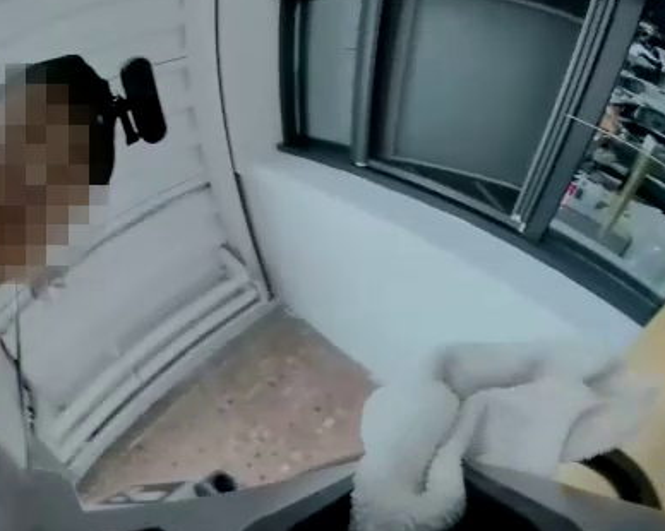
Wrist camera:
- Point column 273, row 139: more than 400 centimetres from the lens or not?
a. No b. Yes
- a.
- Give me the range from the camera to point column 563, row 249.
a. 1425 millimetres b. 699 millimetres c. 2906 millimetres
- b.
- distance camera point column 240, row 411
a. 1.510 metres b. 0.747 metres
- a.
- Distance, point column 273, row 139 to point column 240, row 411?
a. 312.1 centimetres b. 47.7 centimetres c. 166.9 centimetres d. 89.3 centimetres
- c.
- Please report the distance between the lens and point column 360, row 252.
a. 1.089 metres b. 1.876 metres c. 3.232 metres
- a.
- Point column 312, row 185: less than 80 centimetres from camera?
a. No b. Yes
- a.
